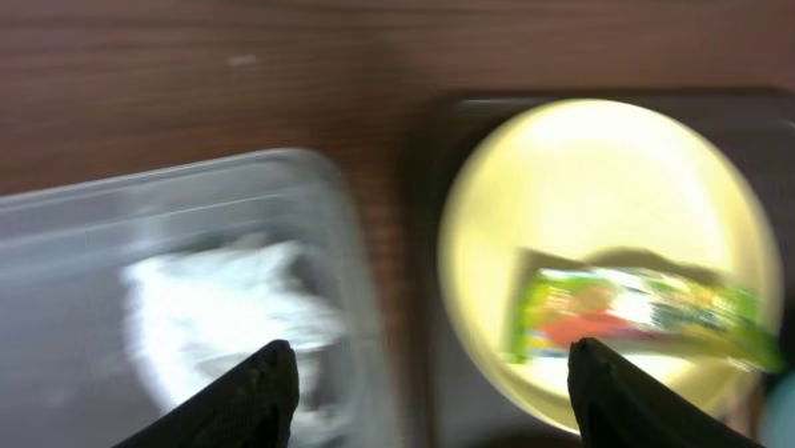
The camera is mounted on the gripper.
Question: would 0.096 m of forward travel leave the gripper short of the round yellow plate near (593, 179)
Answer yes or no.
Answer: Yes

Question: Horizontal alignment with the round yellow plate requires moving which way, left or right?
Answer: With respect to the fingers, the round yellow plate is located on the right.

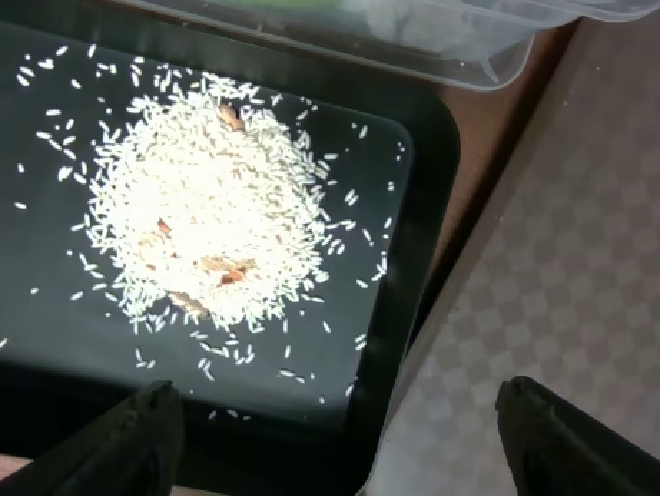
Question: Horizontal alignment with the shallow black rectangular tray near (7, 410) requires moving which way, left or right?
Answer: With respect to the fingers, the shallow black rectangular tray is located on the left.

